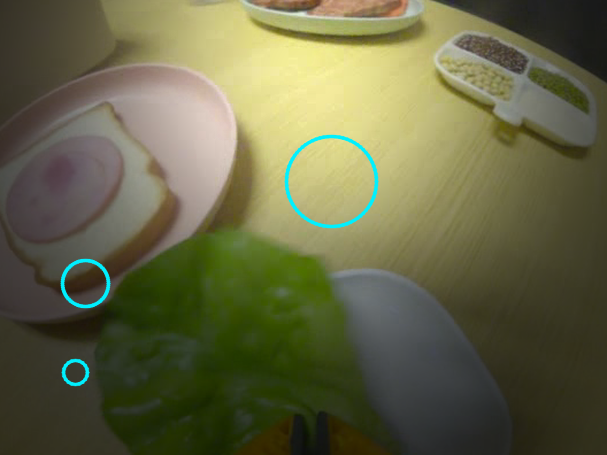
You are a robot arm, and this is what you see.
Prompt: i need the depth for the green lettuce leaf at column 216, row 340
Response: 15 centimetres

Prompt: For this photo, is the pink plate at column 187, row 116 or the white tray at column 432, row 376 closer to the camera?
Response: The white tray

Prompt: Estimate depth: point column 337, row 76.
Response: 29 centimetres

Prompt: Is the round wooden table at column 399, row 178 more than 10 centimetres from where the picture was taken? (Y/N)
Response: Y

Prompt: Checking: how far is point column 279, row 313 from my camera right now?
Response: 16 centimetres

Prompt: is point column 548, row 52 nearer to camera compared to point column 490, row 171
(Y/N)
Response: N

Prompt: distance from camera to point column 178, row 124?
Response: 24 centimetres

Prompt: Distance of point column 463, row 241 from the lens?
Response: 21 centimetres

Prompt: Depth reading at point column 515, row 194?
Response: 23 centimetres

